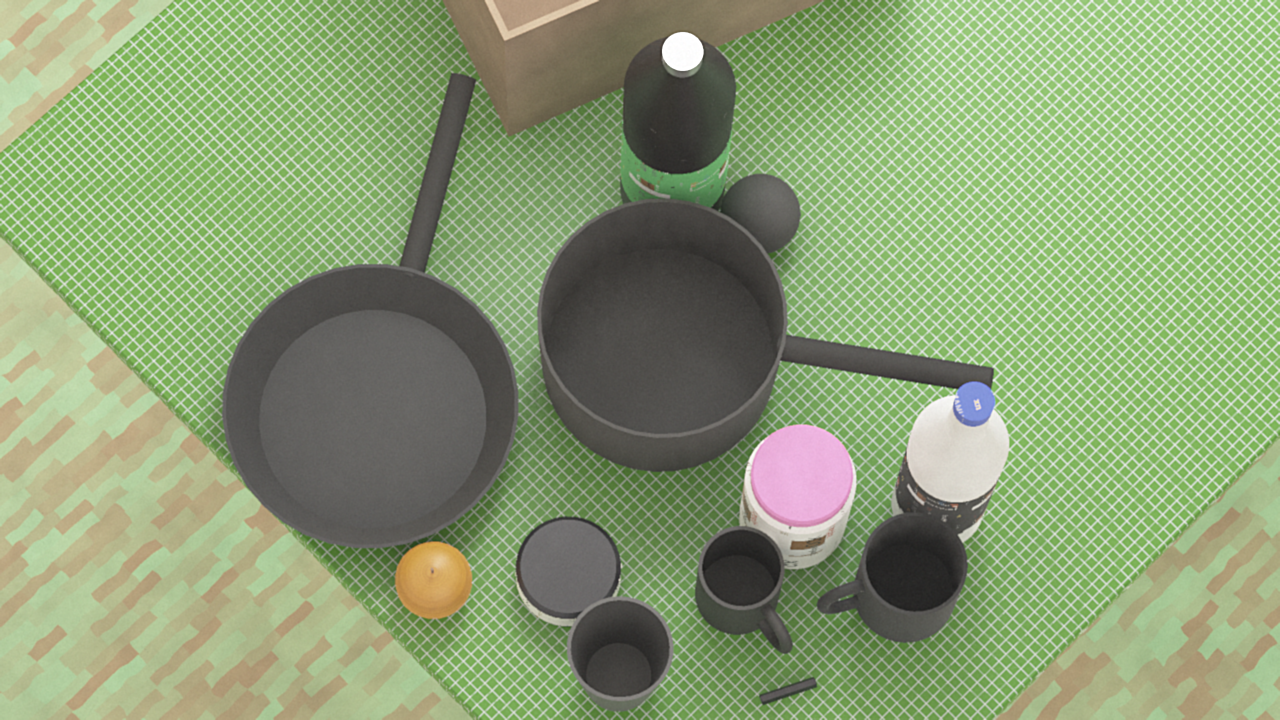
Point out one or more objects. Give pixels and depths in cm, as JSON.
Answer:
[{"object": "pan", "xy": [375, 388], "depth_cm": 318.3}, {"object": "bottle", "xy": [677, 122], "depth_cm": 299.3}]

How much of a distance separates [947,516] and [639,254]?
1.185ft

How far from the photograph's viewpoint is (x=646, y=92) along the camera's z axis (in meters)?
2.990

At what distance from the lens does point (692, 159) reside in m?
3.051

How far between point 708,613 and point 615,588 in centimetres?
7.7

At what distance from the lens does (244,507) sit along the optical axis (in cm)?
404.1

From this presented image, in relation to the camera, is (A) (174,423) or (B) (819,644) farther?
(A) (174,423)

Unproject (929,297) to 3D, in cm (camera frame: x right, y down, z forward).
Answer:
(24.0, -5.2, 321.8)

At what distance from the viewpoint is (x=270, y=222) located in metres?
3.227

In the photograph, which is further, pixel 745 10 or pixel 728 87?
pixel 745 10

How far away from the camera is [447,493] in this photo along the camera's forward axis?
124.35 inches

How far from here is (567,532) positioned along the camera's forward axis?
3119 millimetres

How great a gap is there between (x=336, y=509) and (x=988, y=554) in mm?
532

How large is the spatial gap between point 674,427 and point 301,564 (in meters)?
0.941

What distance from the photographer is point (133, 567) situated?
4020 mm

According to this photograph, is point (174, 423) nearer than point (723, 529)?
No

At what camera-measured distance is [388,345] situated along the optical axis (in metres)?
3.194

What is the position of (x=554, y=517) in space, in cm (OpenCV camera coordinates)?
(-7.0, 12.8, 315.9)
